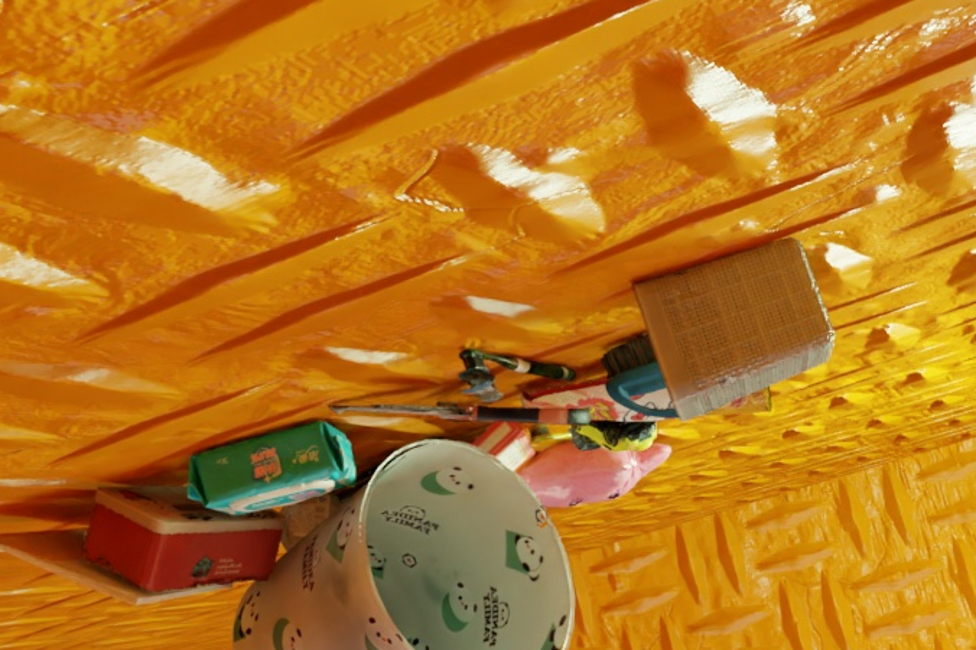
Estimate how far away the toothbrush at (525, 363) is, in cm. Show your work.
Edges: (460, 357), (575, 371)
Real size parallel to the image plane ≈ 8.9 cm
Size in pixels = √((575 − 460)² + (371 − 357)²) = 116 px
Focal length ≈ 1320 px
Distance = focal length × real size / size in pixels = 1320 × 8.9 / 116 = 101.3 cm
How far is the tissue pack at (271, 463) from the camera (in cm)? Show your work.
Edges: (187, 492), (353, 451)
Real size parallel to the image plane ≈ 13.9 cm
Size in pixels = √((353 − 187)² + (492 − 451)²) = 171 px
Distance = focal length × real size / size in pixels = 1320 × 13.9 / 171 = 107.3 cm
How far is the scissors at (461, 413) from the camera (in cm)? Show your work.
Edges: (330, 408), (593, 418)
Real size parallel to the image plane ≈ 20.9 cm
Size in pixels = √((593 − 330)² + (418 − 408)²) = 263 px
Distance = focal length × real size / size in pixels = 1320 × 20.9 / 263 = 104.9 cm
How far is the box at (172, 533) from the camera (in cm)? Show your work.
Edges: (89, 520), (272, 567)
Real size parallel to the image plane ≈ 16.1 cm
Size in pixels = √((272 − 89)² + (567 − 520)²) = 189 px
Distance = focal length × real size / size in pixels = 1320 × 16.1 / 189 = 112.4 cm
